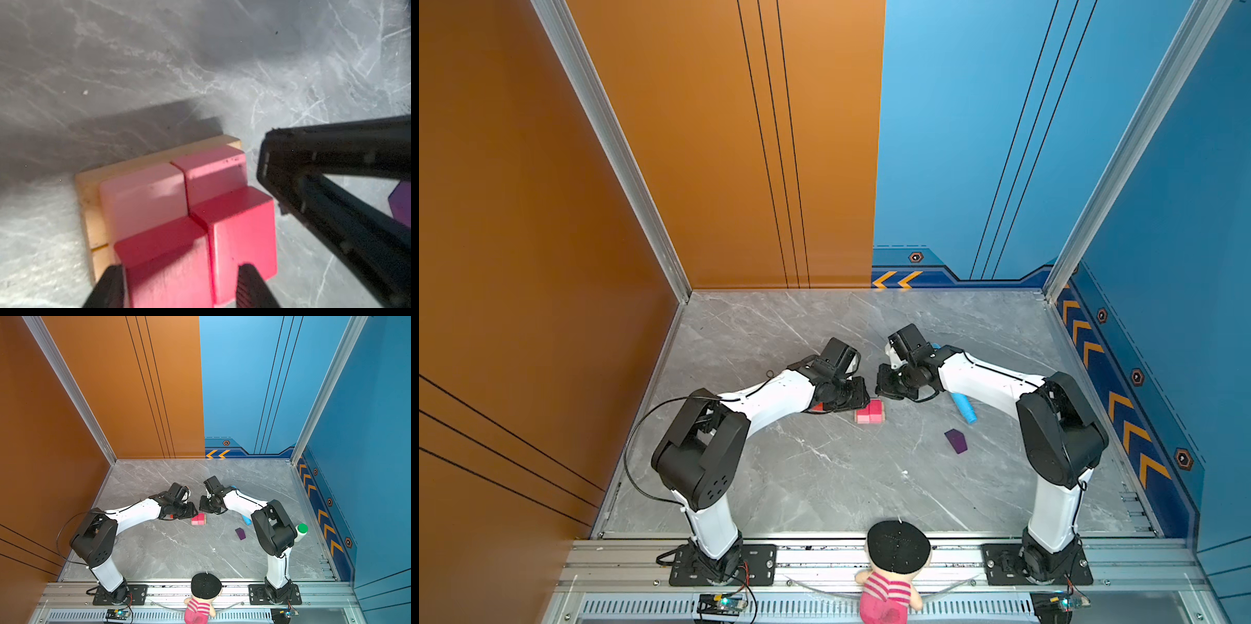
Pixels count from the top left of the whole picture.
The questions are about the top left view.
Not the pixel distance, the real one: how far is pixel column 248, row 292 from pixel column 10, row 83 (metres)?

0.102 m

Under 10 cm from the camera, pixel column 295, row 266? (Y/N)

N

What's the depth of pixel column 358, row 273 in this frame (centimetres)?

9.7 cm

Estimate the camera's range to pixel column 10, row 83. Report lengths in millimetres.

109 mm

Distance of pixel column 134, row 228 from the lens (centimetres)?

11.6 cm

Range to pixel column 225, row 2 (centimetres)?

14.9 cm

